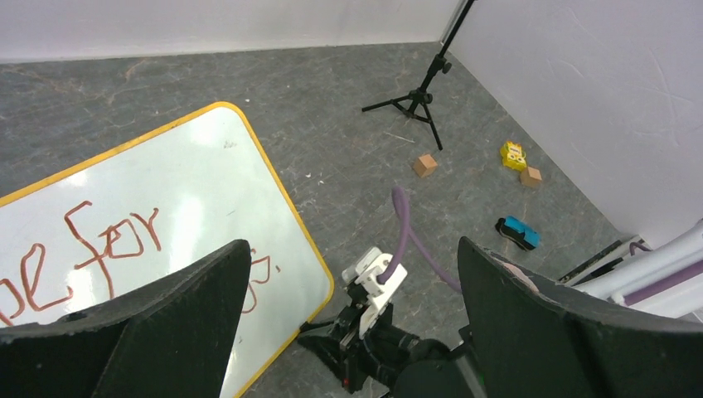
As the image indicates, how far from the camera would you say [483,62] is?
1.00m

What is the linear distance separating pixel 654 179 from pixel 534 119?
0.29 m

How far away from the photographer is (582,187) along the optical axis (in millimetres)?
843

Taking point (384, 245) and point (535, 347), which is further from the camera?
point (384, 245)

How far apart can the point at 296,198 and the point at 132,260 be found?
0.963ft

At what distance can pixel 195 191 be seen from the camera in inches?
13.70

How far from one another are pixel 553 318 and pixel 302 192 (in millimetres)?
535

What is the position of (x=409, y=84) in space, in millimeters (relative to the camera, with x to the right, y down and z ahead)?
(126, -280, 870)

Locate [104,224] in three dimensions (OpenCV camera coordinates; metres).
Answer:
(-0.218, 0.021, 0.306)

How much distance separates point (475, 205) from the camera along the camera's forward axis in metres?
0.70

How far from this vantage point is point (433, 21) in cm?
100.4

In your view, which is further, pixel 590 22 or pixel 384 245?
pixel 590 22

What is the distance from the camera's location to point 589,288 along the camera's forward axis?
291mm

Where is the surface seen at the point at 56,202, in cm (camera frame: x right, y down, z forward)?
(-24.5, 0.2, 28.9)

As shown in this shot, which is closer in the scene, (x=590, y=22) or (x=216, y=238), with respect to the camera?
(x=216, y=238)

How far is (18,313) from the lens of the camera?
0.882ft

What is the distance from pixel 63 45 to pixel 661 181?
1161mm

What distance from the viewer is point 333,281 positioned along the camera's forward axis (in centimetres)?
49.6

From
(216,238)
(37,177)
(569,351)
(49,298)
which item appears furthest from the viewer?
(37,177)

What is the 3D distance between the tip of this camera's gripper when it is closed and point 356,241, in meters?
0.42

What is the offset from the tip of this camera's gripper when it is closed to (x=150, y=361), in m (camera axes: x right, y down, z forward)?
(-0.042, 0.016, -0.073)

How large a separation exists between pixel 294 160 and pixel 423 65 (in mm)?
510

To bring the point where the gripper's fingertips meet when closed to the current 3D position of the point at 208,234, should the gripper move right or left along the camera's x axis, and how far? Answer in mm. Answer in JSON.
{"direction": "left", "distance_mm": 145}

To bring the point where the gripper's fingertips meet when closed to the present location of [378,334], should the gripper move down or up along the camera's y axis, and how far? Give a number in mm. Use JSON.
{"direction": "down", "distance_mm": 115}

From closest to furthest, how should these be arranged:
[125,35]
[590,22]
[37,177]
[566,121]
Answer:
[37,177] < [125,35] < [590,22] < [566,121]

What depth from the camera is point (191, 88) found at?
65.5 centimetres

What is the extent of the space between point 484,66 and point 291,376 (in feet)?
3.06
